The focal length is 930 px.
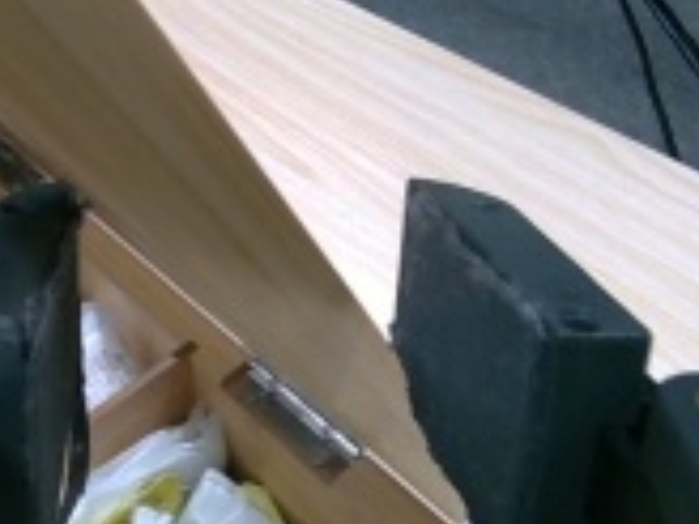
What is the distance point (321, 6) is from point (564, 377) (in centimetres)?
45.0

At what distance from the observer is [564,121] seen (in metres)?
0.443

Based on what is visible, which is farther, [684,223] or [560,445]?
[684,223]

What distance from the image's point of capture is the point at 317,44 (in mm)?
474

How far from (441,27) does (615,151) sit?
3.981ft

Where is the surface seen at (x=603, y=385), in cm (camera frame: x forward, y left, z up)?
(7.6, -1.8, -0.9)

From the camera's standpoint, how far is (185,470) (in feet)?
0.806

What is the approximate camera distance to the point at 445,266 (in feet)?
0.293

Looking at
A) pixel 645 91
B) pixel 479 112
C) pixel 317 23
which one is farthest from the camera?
pixel 645 91

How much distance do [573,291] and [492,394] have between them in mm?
11

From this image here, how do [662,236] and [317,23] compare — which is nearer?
[662,236]

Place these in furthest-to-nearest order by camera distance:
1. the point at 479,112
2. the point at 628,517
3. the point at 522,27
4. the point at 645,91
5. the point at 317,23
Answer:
the point at 522,27 > the point at 645,91 > the point at 317,23 > the point at 479,112 > the point at 628,517

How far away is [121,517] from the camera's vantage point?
22.9 cm

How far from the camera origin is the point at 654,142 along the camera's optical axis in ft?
4.641

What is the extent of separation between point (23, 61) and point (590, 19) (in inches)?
65.54

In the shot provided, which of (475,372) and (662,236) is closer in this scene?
(475,372)

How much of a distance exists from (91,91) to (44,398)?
25 mm

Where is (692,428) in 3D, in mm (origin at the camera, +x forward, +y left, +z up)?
(71, -23, -11)

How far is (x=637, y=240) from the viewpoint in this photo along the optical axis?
394 mm

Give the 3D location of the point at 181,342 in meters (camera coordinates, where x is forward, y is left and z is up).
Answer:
(0.251, 0.046, -0.022)

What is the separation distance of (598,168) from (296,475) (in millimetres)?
238

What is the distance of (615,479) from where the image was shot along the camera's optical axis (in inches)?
2.97

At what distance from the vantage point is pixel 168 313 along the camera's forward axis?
25.7 cm
